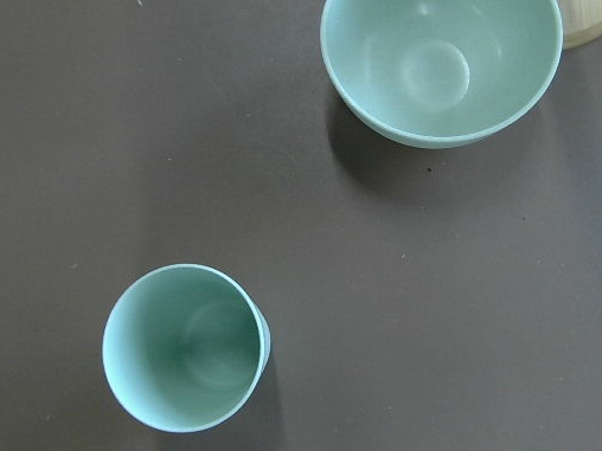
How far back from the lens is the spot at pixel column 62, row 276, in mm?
Close to 358 mm.
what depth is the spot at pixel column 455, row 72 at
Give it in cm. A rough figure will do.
Estimated at 35 cm.
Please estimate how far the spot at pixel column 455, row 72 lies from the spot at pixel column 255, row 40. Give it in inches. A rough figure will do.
It comes to 5 in.
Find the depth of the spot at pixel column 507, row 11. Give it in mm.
I'd say 324 mm.
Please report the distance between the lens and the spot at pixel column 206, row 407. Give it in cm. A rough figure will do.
Maybe 29 cm.
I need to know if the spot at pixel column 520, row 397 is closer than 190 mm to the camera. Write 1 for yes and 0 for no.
0
